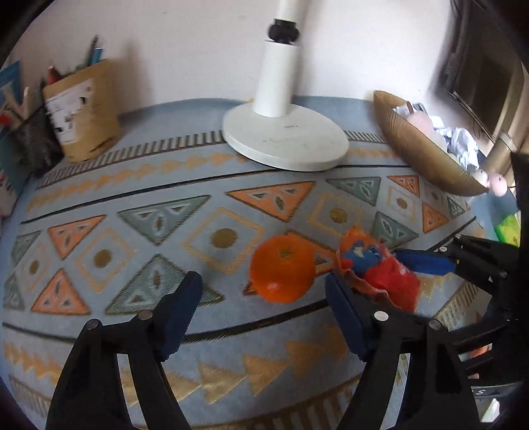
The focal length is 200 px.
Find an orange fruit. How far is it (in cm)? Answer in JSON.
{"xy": [283, 268], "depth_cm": 10.4}
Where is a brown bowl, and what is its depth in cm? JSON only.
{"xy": [426, 155], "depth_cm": 18.1}
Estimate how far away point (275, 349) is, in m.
0.102
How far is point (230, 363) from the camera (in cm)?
9.4
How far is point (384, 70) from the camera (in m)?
0.266
